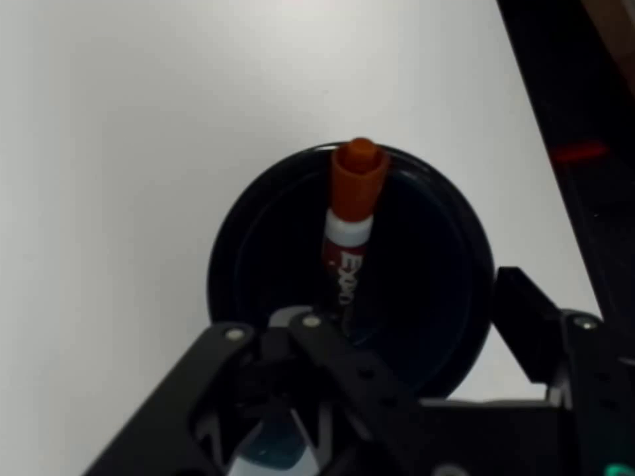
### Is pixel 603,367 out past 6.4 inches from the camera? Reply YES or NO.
NO.

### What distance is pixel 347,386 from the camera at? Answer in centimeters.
9.1

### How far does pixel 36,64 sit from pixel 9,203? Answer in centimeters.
7.1

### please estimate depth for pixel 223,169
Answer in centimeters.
25.6

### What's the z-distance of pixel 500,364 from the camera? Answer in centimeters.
27.2

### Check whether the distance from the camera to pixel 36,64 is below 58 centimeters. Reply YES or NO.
YES.

